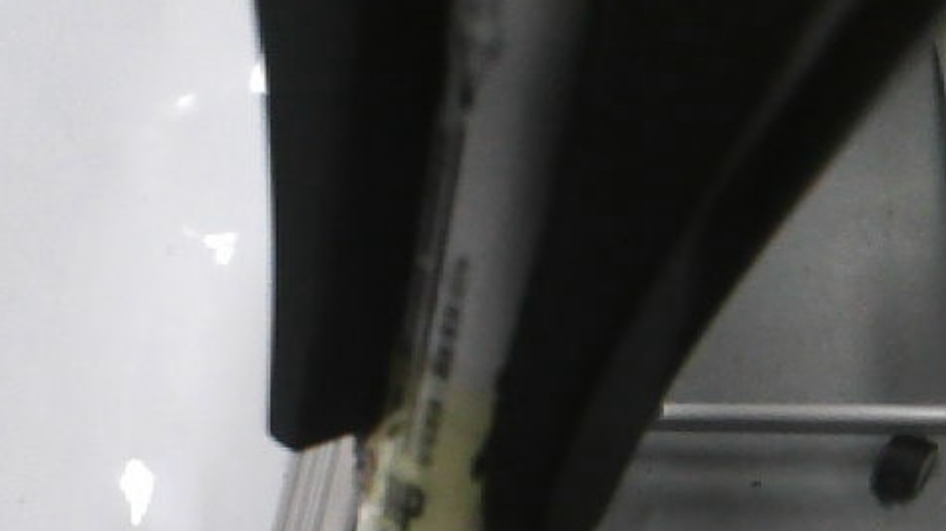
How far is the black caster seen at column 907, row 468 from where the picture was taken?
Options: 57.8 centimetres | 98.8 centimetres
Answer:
98.8 centimetres
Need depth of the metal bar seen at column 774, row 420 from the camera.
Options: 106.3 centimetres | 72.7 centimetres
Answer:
106.3 centimetres
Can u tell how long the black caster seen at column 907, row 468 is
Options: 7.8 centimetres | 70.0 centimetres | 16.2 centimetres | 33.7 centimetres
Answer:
7.8 centimetres
